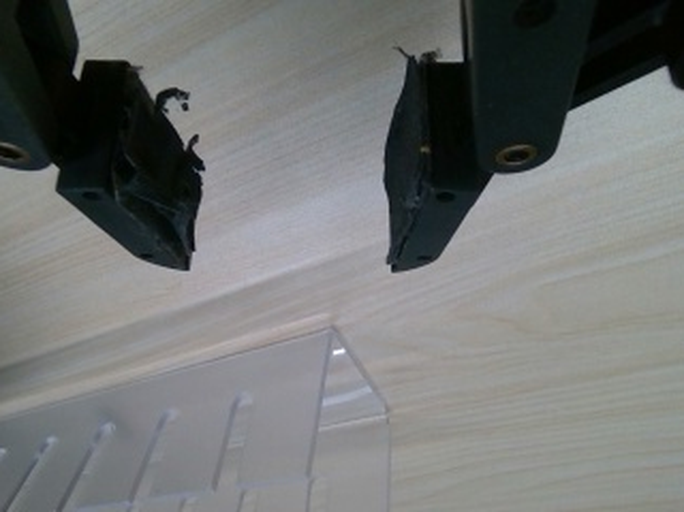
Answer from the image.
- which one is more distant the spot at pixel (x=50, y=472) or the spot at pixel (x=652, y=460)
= spot at pixel (x=652, y=460)
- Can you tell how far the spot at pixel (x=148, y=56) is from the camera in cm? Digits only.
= 14.1
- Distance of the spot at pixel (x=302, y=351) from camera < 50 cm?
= yes
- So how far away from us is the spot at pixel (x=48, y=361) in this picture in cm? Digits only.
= 23.6
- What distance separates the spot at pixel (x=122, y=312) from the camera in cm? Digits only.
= 20.9
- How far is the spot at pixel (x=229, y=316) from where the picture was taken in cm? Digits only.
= 20.4
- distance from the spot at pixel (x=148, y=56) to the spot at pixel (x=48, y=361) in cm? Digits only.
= 17.7
